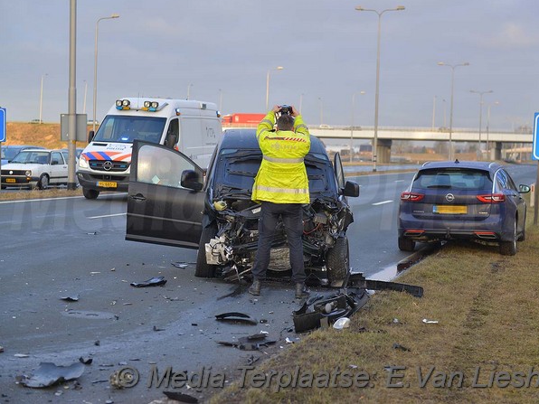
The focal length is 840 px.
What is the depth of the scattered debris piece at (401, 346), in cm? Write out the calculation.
Opposite edges: (393, 345), (410, 350)
True size: about 14.7 cm
Apparent size = sqrt((410 - 393)^2 + (350 - 345)^2) = 18 px
Depth = focal length * true size / apparent size = 840 * 14.7 / 18 = 686.0 cm
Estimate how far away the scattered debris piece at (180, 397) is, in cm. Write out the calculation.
Opposite edges: (163, 392), (198, 402)
True size: about 23.3 cm
Apparent size = sqrt((198 - 163)^2 + (402 - 392)^2) = 36 px
Depth = focal length * true size / apparent size = 840 * 23.3 / 36 = 543.7 cm
